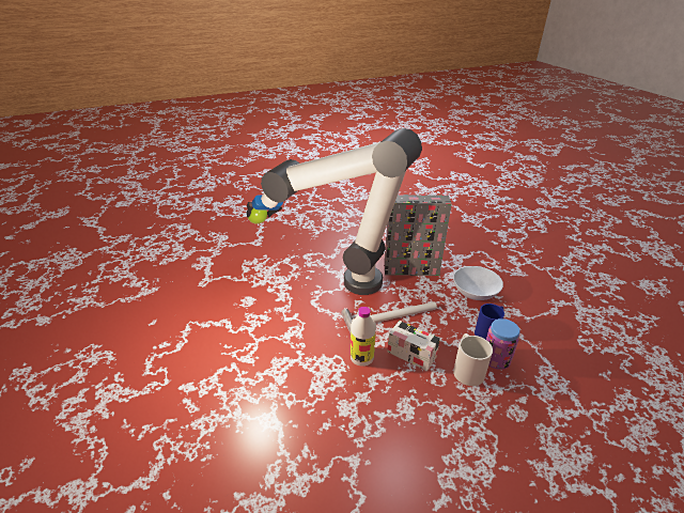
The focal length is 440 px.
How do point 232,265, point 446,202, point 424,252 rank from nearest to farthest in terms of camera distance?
point 446,202, point 424,252, point 232,265

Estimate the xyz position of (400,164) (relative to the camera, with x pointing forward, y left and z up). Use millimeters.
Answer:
(1156, -151, 240)

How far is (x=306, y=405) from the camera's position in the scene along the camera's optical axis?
1.118 m

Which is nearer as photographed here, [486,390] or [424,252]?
[486,390]

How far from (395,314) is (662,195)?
1572 mm

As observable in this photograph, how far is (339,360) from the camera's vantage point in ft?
4.064

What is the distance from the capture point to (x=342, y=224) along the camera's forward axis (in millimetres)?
1831

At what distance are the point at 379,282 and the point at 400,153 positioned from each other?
0.483 metres

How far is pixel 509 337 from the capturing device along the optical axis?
1.146 metres

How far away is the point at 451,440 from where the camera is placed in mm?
1042

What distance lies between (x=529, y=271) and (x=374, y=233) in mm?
627

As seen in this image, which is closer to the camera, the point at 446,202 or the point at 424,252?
the point at 446,202

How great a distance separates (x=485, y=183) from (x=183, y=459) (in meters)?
1.763

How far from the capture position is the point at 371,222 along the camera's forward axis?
4.331 feet

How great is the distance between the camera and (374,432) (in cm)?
105.9

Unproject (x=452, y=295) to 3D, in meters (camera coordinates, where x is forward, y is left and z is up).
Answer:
(1.471, -0.366, -0.129)

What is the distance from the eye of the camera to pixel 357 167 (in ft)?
4.037

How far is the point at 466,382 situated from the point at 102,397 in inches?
37.02

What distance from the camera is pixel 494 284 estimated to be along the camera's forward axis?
58.28 inches

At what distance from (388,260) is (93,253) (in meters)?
1.089

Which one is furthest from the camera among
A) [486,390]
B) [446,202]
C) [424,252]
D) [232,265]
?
[232,265]

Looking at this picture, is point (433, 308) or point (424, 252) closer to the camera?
point (433, 308)

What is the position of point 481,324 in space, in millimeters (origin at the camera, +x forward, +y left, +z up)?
(1278, -401, -195)
